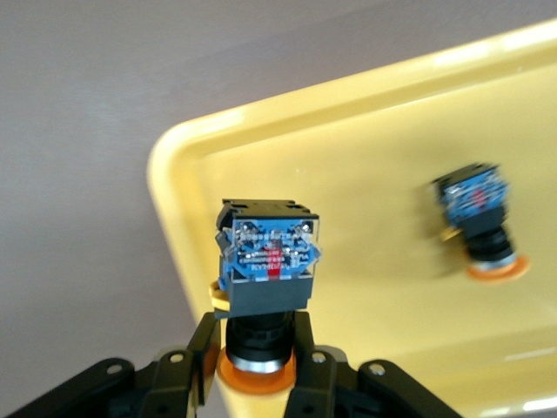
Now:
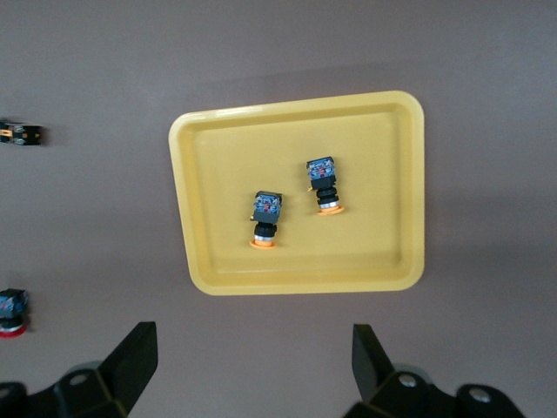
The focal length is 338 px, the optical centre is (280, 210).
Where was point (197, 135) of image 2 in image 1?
[207, 163]
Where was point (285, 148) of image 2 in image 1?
[384, 161]
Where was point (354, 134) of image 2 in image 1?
[521, 112]
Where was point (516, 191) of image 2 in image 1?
out of view
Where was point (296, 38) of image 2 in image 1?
out of view
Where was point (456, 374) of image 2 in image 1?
out of view
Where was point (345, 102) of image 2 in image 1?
[522, 44]
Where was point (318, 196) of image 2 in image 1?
[474, 246]
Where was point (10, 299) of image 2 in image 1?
out of view
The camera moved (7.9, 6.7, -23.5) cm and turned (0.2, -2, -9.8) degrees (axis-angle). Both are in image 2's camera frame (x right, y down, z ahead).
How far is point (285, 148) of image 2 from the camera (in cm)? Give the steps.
Same point in image 1: (384, 161)
Lens distortion: small
With the camera's turn undone = (384, 161) rotated by (-0.2, 2, 9.8) degrees = (404, 181)
Disparity in x = 404 - 285 = 119 px
Pixels from centre = 404 - 280 = 124 px
Depth = (focal length * move right - pixels from centre * move ahead) / disparity = (338 * 7.9 - 124 * (-23.5)) / 119 = (2670.2 - (-2914)) / 119 = 5584.2 / 119 = 46.9 cm
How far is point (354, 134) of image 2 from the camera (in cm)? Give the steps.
Same point in image 1: (521, 112)
Lens distortion: small
With the camera's turn undone = (521, 112) rotated by (-0.2, 2, 9.8) degrees = (553, 155)
Disparity in x = 553 - 354 = 199 px
Pixels from centre = 553 - 280 = 273 px
Depth = (focal length * move right - pixels from centre * move ahead) / disparity = (338 * 7.9 - 273 * (-23.5)) / 199 = (2670.2 - (-6415.5)) / 199 = 9085.7 / 199 = 45.7 cm
